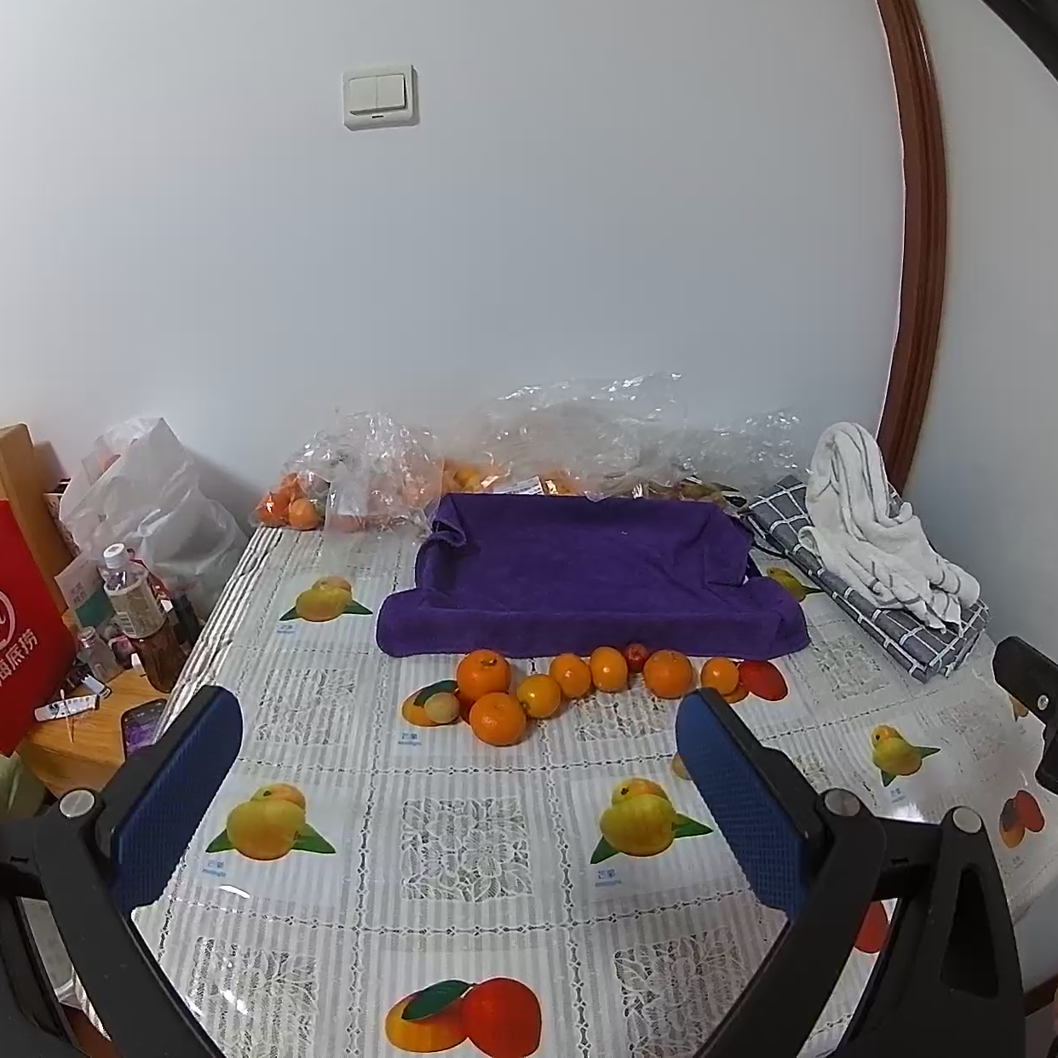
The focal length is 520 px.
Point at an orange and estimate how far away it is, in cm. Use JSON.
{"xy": [498, 717], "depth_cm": 35.1}
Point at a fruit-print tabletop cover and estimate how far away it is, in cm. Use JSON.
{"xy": [389, 887], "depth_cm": 26.4}
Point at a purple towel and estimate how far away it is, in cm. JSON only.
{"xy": [512, 575], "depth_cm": 52.0}
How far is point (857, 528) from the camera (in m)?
0.465
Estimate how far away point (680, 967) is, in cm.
20.5
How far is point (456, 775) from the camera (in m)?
0.337
